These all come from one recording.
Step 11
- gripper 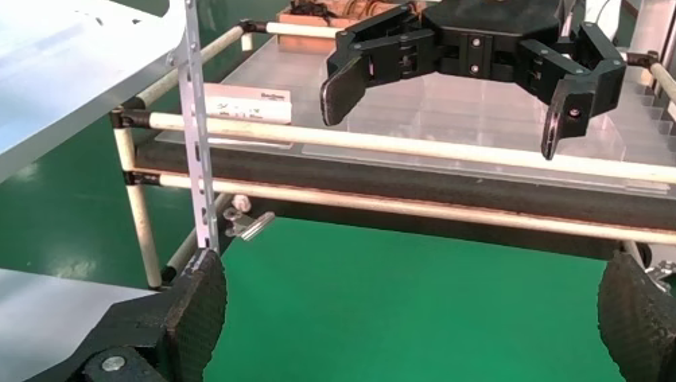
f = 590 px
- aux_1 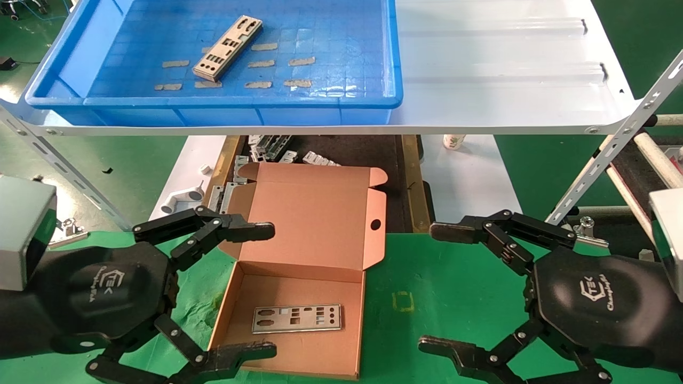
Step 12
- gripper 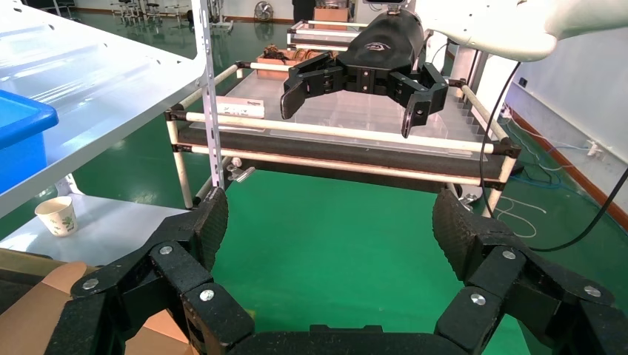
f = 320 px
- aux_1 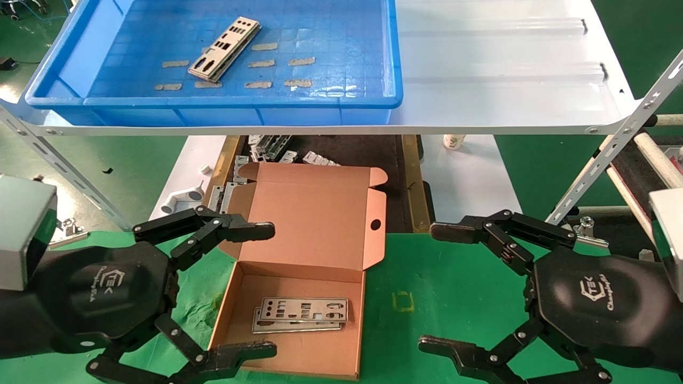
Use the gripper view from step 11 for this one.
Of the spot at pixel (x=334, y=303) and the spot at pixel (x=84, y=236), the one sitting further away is the spot at pixel (x=84, y=236).
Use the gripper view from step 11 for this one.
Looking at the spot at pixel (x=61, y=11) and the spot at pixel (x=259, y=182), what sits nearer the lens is the spot at pixel (x=61, y=11).
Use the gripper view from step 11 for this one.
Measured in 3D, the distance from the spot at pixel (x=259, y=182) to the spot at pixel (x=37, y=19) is 46.8 centimetres.
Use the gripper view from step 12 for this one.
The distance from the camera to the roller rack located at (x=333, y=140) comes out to 102.3 centimetres.
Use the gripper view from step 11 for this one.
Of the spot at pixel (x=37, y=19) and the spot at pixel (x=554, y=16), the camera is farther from the spot at pixel (x=37, y=19).
